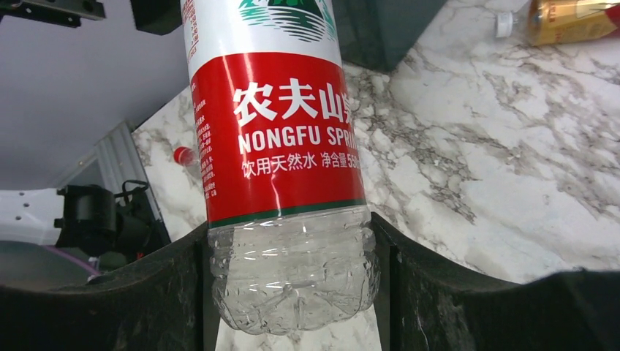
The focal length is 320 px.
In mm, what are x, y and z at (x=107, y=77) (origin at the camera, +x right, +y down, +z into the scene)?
(-401, -195, 613)

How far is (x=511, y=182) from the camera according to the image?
38.1 centimetres

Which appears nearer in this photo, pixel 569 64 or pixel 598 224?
pixel 598 224

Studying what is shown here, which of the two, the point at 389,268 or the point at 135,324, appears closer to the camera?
the point at 135,324

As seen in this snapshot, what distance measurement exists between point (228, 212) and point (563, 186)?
1.350ft

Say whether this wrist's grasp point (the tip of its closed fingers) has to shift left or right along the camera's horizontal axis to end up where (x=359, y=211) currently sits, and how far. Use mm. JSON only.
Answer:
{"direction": "right", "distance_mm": 22}

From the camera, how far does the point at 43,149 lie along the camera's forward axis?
642mm

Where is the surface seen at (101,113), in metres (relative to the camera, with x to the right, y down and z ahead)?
(-0.441, -0.134, 0.657)

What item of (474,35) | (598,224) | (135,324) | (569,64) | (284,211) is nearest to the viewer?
(135,324)

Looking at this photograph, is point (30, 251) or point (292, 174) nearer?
point (292, 174)

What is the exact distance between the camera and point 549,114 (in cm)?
39.4

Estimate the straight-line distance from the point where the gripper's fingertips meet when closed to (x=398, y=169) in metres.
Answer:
0.316

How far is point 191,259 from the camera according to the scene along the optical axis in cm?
9.4

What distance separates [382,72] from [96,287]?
1.654 ft

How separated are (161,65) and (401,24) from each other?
486 millimetres

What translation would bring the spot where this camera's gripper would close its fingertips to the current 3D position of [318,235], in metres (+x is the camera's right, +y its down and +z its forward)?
(0.009, -0.001, -0.055)

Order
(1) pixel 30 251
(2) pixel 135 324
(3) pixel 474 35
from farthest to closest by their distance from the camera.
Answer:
(1) pixel 30 251
(3) pixel 474 35
(2) pixel 135 324

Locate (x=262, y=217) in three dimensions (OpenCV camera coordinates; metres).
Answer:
(-0.014, 0.011, 0.091)

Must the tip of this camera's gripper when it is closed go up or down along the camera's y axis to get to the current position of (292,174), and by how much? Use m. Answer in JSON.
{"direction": "up", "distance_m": 0.019}

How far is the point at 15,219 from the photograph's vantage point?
1.225ft

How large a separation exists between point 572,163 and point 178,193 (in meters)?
0.580

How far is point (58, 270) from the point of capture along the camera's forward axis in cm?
59.5

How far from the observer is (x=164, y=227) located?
0.546 meters

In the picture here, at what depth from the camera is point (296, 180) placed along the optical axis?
0.093m

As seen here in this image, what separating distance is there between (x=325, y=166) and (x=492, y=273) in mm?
344

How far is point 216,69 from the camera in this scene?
99mm

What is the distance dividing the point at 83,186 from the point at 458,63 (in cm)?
57.0
